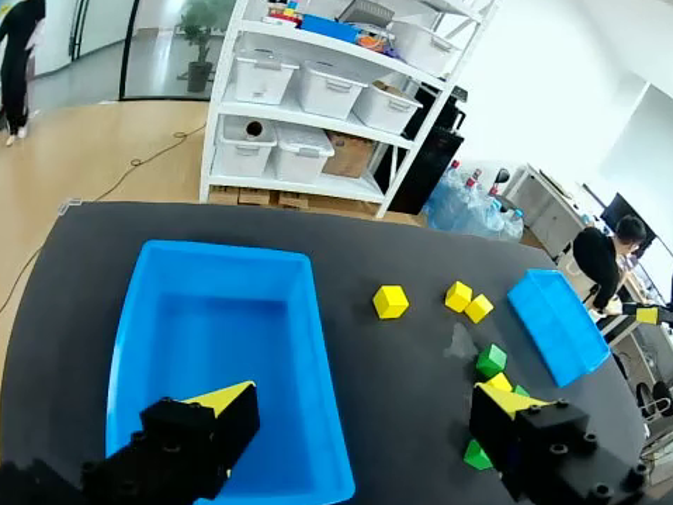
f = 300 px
Who is nearer to the camera, the spot at pixel 264,301 or the spot at pixel 226,132?
(A) the spot at pixel 264,301
(B) the spot at pixel 226,132
-> (A)
What is the distance between the spot at pixel 264,301 and the spot at pixel 392,176, measured point to point?
(A) 74.9 cm
(B) 158.6 cm
-> (B)
Checking: how far is the spot at pixel 204,265 from my camera right now?
(A) 18.2 cm
(B) 27.1 cm
-> (B)
Can you tell if the spot at pixel 305,145 is more than 300 cm away from the camera?
(A) Yes
(B) No
-> (B)
